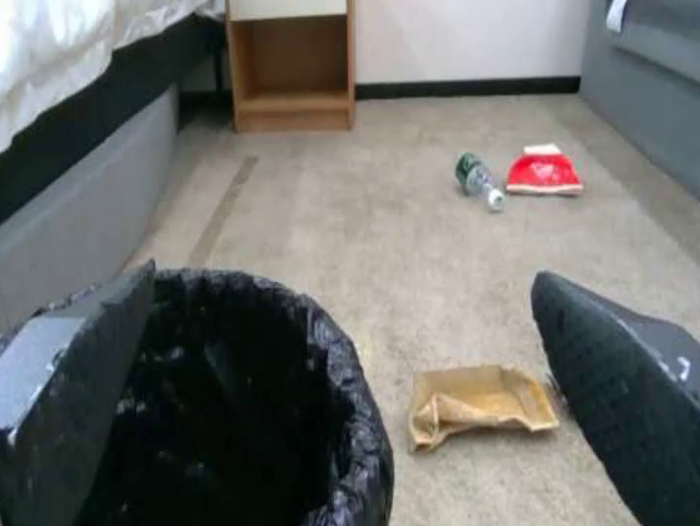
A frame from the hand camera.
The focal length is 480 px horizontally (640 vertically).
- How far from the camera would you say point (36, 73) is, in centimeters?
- ~64.0 centimeters
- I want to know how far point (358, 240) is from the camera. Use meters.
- ~1.015 meters
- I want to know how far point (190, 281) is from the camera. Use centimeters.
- ~34.5 centimeters
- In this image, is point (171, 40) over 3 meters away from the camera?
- No
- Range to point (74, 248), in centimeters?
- ~75.7 centimeters
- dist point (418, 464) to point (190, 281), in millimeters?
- ~354 millimeters
